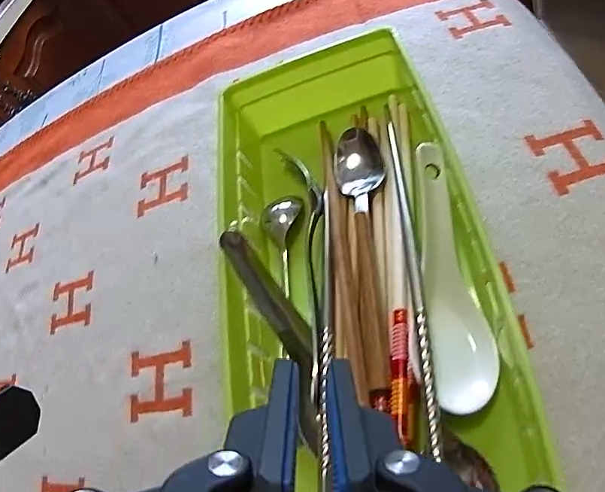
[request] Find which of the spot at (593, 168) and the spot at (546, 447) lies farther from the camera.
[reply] My answer is the spot at (593, 168).
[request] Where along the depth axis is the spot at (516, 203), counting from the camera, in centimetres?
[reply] It's roughly 22.1 centimetres from the lens.
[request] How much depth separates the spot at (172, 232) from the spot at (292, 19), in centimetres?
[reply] I'd say 8.0 centimetres.
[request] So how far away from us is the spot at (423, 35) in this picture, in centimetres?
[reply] The depth is 31.2 centimetres.
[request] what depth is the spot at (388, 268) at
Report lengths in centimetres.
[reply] The camera is 21.2 centimetres from the spot at (388, 268).
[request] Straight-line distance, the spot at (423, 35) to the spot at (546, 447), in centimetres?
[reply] It comes to 29.2 centimetres.
